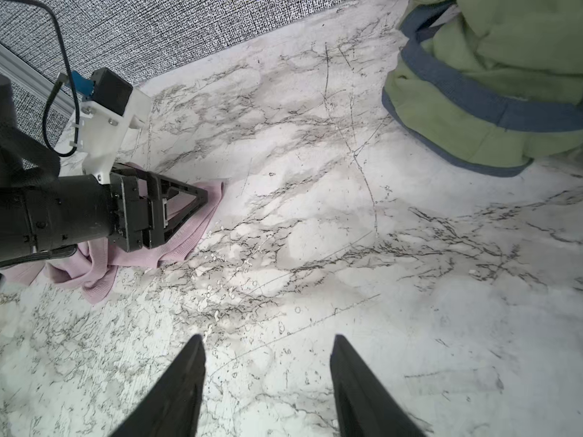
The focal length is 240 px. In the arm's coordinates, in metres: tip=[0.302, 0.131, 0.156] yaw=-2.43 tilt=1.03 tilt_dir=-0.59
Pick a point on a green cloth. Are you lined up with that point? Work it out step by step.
Green cloth: pixel (530, 47)
Going straight down, the gripper lands at: (335, 351)
Gap right in the picture ~ 0.157 m
Gap up in the picture ~ 0.150 m
Picture right, in the arm's axes = (cos(yaw), sin(yaw)) = (cos(-2.43), sin(-2.43)) = (-0.757, -0.653)
Picture up, in the arm's axes = (-sin(yaw), cos(yaw)) = (0.653, -0.757)
Move = gap right * picture right + gap up * picture up = 0.157 * (-0.757, -0.653) + 0.150 * (0.653, -0.757) = (-0.021, -0.216) m
New position = tip + move = (0.302, 0.131) + (-0.021, -0.216) = (0.281, -0.085) m
Distance to move = sqrt((-0.021)**2 + (-0.216)**2) = 0.217 m
Lined up (within 0.02 m)? 0.217 >= 0.02, so no
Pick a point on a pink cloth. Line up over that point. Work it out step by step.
Pink cloth: pixel (88, 270)
Going straight down, the gripper lands at: (335, 351)
Gap right in the picture ~ -0.319 m
Gap up in the picture ~ 0.097 m
Picture right, in the arm's axes = (cos(yaw), sin(yaw)) = (cos(-2.43), sin(-2.43)) = (-0.757, -0.653)
Picture up, in the arm's axes = (-sin(yaw), cos(yaw)) = (0.653, -0.757)
Move = gap right * picture right + gap up * picture up = -0.319 * (-0.757, -0.653) + 0.097 * (0.653, -0.757) = (0.305, 0.135) m
New position = tip + move = (0.302, 0.131) + (0.305, 0.135) = (0.607, 0.266) m
Distance to move = sqrt(0.305**2 + 0.135**2) = 0.334 m
Lined up already (within 0.02 m)? 0.334 >= 0.02, so no
